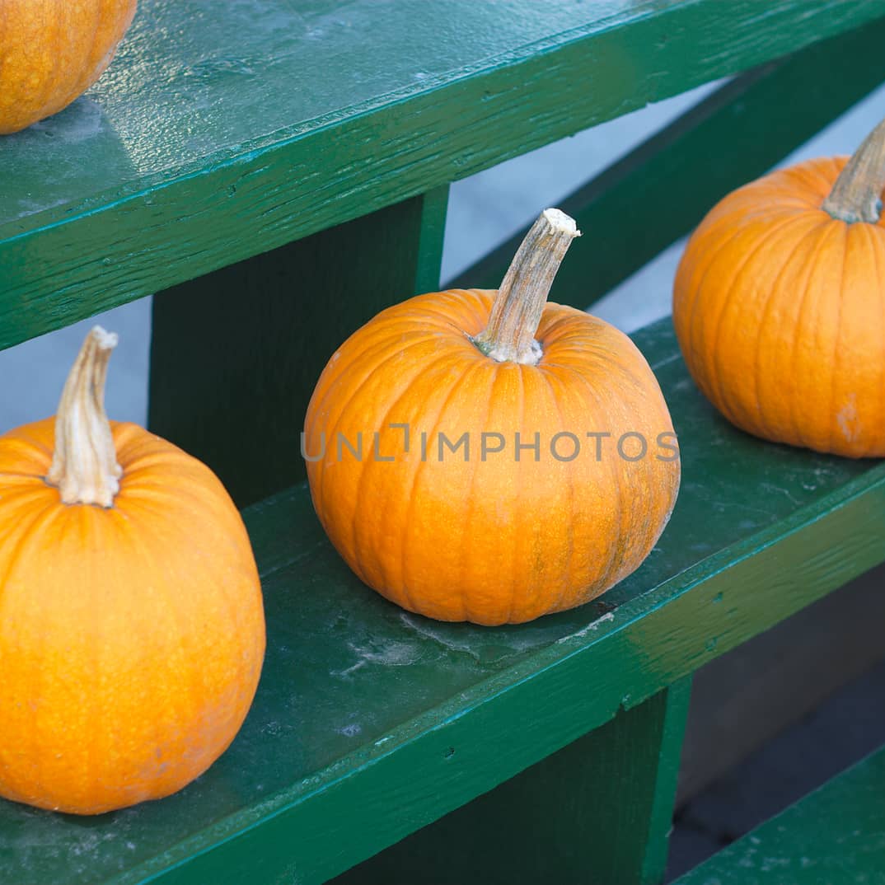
* **nearer the camera, the orange pumpkin @ (78, 610) or point (339, 501):** The orange pumpkin @ (78, 610)
* **sensor-to-pumpkin stem @ (86, 428) distance:** 3.4 feet
* **point (568, 2) camera depth:** 4.5 feet
* **line length point (339, 501) to the orange pumpkin @ (78, 610):** 0.7 feet
* **point (573, 580) distance to camera:** 3.9 feet
